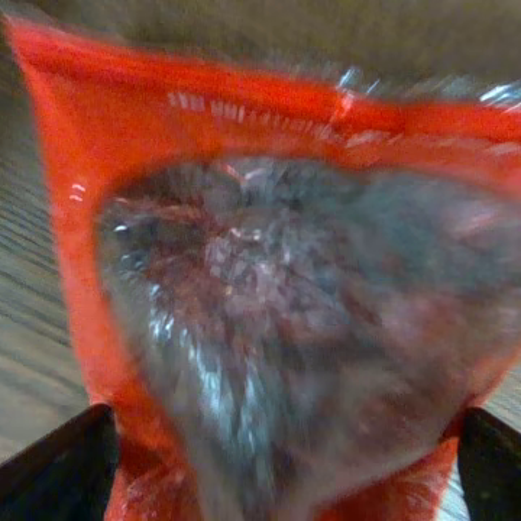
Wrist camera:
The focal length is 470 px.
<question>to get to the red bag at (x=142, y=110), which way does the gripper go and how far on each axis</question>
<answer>2.9 centimetres to the left, 5.9 centimetres up and 2.7 centimetres forward, gripper frame.</answer>
